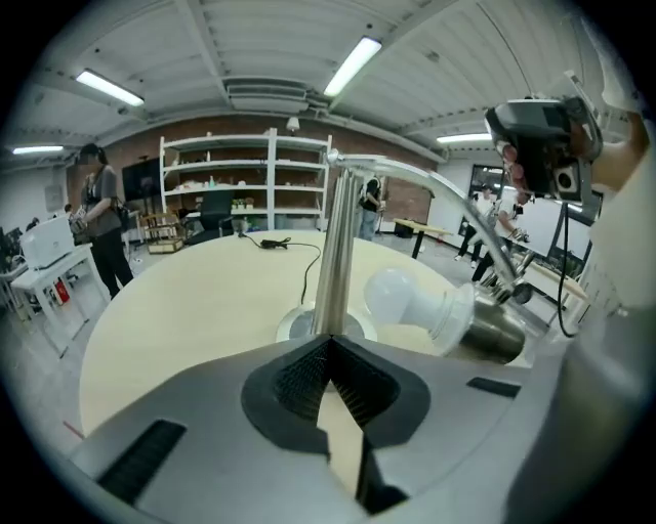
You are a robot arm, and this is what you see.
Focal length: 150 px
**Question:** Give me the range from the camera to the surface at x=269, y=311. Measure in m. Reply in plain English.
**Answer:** The surface at x=269, y=311 is at a depth of 0.27 m.

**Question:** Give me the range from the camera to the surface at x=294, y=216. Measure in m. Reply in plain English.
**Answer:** The surface at x=294, y=216 is at a depth of 3.37 m.

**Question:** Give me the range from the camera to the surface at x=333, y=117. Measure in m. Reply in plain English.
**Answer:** The surface at x=333, y=117 is at a depth of 2.39 m.

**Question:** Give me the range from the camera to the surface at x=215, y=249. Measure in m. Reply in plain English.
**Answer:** The surface at x=215, y=249 is at a depth of 0.51 m.

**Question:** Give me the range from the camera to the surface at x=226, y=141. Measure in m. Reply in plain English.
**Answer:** The surface at x=226, y=141 is at a depth of 1.96 m.

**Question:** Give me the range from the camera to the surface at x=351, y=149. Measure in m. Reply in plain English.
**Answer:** The surface at x=351, y=149 is at a depth of 3.12 m.

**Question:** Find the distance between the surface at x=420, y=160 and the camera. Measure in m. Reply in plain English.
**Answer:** The z-distance from the camera to the surface at x=420, y=160 is 3.77 m.

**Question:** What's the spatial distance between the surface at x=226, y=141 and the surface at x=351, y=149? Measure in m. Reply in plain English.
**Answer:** A string stretched from the surface at x=226, y=141 to the surface at x=351, y=149 would measure 2.59 m.

